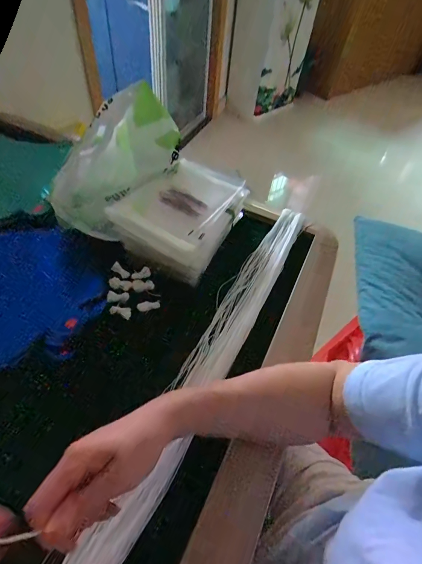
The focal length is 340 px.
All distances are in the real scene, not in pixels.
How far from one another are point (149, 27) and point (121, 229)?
6.859 ft

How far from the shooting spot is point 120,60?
232.7 centimetres

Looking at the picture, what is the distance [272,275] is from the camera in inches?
22.96

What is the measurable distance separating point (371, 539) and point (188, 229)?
0.40m

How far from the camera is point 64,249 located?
512mm

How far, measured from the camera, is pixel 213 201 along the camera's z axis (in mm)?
595

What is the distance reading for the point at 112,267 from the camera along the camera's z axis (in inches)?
20.49

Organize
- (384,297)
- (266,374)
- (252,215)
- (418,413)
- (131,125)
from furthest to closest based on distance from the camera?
(384,297)
(252,215)
(131,125)
(266,374)
(418,413)

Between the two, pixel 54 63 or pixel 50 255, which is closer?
pixel 50 255

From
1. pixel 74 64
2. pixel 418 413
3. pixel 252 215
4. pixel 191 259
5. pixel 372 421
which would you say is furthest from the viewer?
pixel 74 64

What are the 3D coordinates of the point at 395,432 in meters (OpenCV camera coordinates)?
(0.162, 0.133, 0.296)

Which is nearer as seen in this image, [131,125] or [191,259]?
[191,259]

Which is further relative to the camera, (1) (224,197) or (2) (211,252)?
(1) (224,197)

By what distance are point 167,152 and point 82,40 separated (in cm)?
100.9

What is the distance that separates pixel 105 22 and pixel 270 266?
234.4 centimetres

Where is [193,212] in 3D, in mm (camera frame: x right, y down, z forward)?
(-27, -109, 532)

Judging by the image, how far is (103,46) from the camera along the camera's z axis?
227.7 cm

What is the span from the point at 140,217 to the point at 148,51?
221.3 centimetres

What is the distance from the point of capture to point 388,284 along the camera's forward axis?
730mm

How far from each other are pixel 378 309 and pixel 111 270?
539 mm

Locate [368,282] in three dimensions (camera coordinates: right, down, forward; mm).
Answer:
(353, 1, 755)

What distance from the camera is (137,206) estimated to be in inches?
19.98

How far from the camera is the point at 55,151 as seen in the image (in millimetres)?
680
